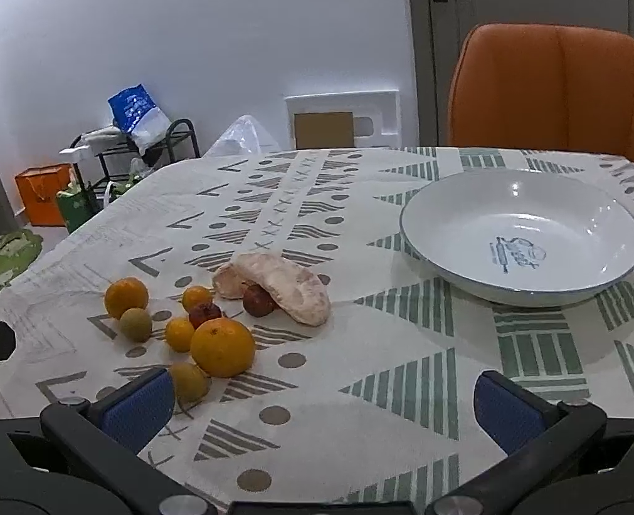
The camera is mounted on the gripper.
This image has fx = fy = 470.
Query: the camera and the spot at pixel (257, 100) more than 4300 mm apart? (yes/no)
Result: No
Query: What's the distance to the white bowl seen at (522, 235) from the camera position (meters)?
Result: Maybe 0.392 m.
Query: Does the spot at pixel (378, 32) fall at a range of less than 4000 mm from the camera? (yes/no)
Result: Yes
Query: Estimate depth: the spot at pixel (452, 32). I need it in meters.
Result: Approximately 1.534 m.
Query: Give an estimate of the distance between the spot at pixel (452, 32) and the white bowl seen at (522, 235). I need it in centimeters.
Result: Roughly 143.4 cm.
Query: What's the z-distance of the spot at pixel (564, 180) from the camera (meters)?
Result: Depth: 0.403 m.
